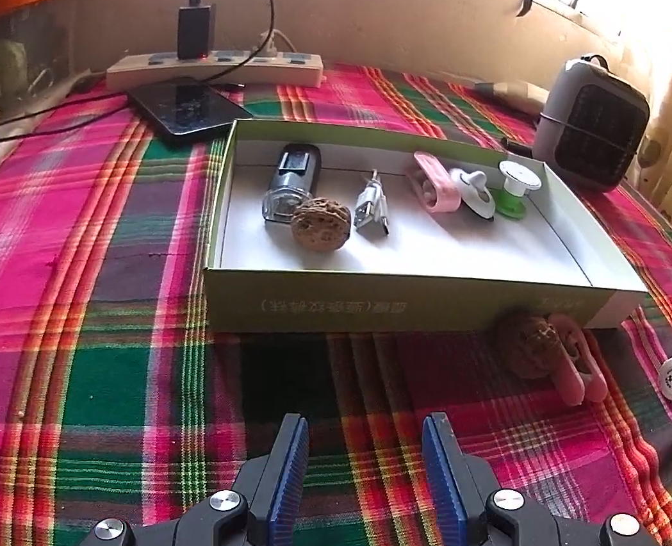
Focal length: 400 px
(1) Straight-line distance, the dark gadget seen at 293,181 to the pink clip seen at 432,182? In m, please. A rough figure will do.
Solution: Around 0.09 m, point to point.
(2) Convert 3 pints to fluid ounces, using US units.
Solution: 3 US pints is 48 US fluid ounces.
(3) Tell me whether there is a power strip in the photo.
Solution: Yes, there is a white power strip at the back.
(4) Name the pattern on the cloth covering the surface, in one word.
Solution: Plaid
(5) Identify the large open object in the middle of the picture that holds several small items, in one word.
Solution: Box
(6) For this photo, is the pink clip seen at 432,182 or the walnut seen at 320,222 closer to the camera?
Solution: That's the walnut.
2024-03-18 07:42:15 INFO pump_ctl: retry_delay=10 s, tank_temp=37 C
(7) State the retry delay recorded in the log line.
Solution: The retry delay is 10 s.
